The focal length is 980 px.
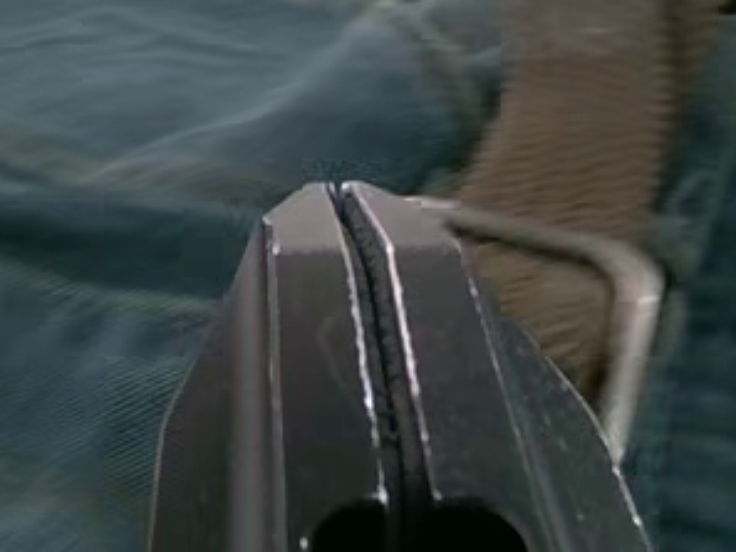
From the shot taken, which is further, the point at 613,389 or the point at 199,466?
the point at 613,389

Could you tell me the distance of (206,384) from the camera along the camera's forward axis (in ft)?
0.225

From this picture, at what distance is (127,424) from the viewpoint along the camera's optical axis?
0.147 meters

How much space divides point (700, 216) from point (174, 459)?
0.141 metres

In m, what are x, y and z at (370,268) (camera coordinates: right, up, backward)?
(0.000, 0.001, -0.076)

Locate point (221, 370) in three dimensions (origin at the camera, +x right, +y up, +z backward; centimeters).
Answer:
(-1.0, -0.6, -6.9)

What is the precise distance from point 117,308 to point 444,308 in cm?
10.3

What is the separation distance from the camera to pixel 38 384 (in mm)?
150

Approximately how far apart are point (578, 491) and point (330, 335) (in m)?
0.019

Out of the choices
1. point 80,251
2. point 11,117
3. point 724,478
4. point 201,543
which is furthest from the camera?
point 11,117

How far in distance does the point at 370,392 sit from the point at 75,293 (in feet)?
0.365

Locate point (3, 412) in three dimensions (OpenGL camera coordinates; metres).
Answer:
(-0.055, -0.021, -0.145)

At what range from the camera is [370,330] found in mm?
70

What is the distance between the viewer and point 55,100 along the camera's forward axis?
23.8cm

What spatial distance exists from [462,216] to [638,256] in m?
0.029

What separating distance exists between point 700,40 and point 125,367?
0.138 metres

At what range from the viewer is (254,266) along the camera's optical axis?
7.5cm

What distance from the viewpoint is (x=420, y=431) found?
6.3cm

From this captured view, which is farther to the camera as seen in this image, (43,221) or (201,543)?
(43,221)

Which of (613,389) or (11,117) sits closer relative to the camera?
(613,389)

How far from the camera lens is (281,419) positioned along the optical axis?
0.063 metres

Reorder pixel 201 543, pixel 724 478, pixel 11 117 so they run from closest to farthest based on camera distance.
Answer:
pixel 201 543 < pixel 724 478 < pixel 11 117

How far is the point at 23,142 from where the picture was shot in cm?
21.5
